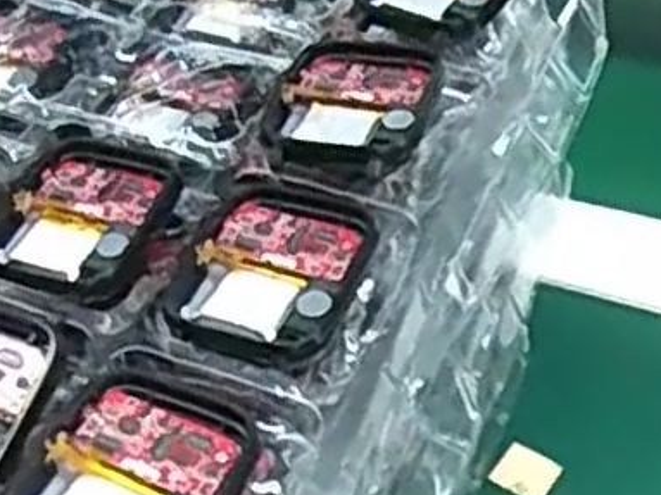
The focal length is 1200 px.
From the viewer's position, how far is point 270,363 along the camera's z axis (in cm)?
24.0

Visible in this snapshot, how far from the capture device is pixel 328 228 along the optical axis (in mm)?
266

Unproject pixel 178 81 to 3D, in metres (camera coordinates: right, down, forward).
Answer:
(-0.041, -0.045, 0.320)

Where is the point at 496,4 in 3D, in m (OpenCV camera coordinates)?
(0.042, -0.063, 0.313)

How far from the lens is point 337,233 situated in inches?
10.42

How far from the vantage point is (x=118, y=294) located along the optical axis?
257 mm

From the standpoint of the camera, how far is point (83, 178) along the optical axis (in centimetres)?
28.2

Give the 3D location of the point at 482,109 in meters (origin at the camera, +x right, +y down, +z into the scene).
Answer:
(0.039, -0.036, 0.313)

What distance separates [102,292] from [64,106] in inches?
2.65

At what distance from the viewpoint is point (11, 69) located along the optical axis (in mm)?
331

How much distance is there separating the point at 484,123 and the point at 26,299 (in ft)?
0.424

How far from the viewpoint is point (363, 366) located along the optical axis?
0.255 m

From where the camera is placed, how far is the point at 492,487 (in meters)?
0.350

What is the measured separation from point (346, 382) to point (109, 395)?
5.0cm

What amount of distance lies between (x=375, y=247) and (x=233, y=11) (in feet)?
0.386

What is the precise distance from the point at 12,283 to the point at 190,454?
0.060 meters

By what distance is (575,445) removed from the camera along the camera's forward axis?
357mm

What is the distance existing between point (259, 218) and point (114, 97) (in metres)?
0.072
